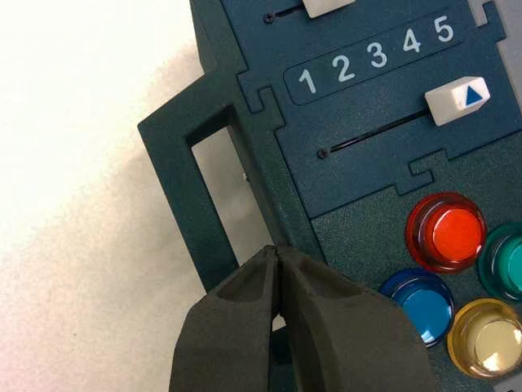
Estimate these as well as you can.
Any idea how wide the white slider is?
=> 1.3 centimetres.
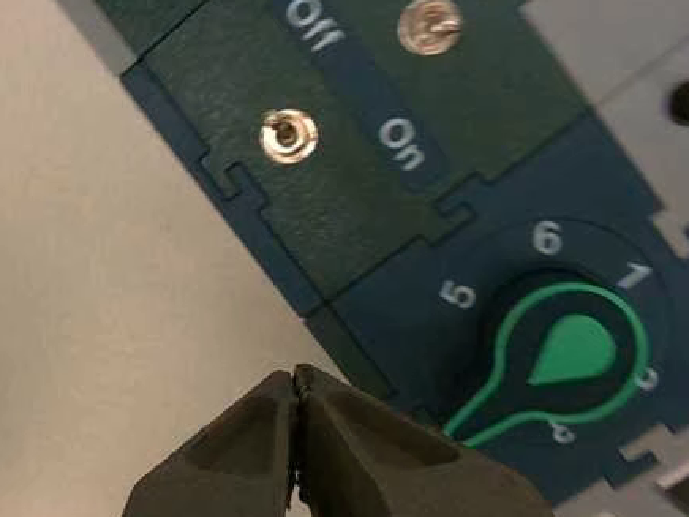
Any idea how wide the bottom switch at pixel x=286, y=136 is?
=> 1.8 centimetres.
